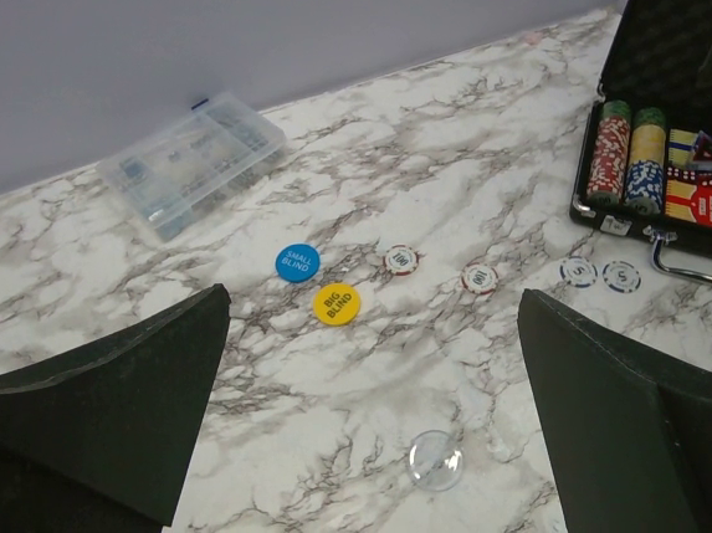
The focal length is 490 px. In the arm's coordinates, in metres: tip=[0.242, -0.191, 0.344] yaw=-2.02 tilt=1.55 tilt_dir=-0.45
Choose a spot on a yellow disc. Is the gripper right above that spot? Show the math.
Yellow disc: pixel (336, 303)
Going straight down, the gripper lands at: (389, 506)
Offset right in the picture ≈ -0.056 m
Offset up in the picture ≈ 0.193 m
Picture right, in the arm's axes = (cos(yaw), sin(yaw)) = (cos(-2.02), sin(-2.02)) = (-0.434, -0.901)
Picture up, in the arm's axes = (-sin(yaw), cos(yaw)) = (0.901, -0.434)
Move = offset right × picture right + offset up × picture up = -0.056 × (-0.434, -0.901) + 0.193 × (0.901, -0.434) = (0.198, -0.033) m
New position = tip + move = (0.242, -0.191) + (0.198, -0.033) = (0.440, -0.224) m
Distance to move = √(0.198² + (-0.033)²) = 0.201 m
Lined up (within 0.02 m)? 0.201 ≥ 0.02, so no
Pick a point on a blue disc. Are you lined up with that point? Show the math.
Blue disc: pixel (297, 265)
Going straight down, the gripper lands at: (389, 506)
Offset right in the picture ≈ -0.103 m
Offset up in the picture ≈ 0.242 m
Picture right, in the arm's axes = (cos(yaw), sin(yaw)) = (cos(-2.02), sin(-2.02)) = (-0.434, -0.901)
Picture up, in the arm's axes = (-sin(yaw), cos(yaw)) = (0.901, -0.434)
Move = offset right × picture right + offset up × picture up = -0.103 × (-0.434, -0.901) + 0.242 × (0.901, -0.434) = (0.263, -0.012) m
New position = tip + move = (0.242, -0.191) + (0.263, -0.012) = (0.505, -0.203) m
Distance to move = √(0.263² + (-0.012)²) = 0.263 m
Lined up (within 0.02 m)? 0.263 ≥ 0.02, so no
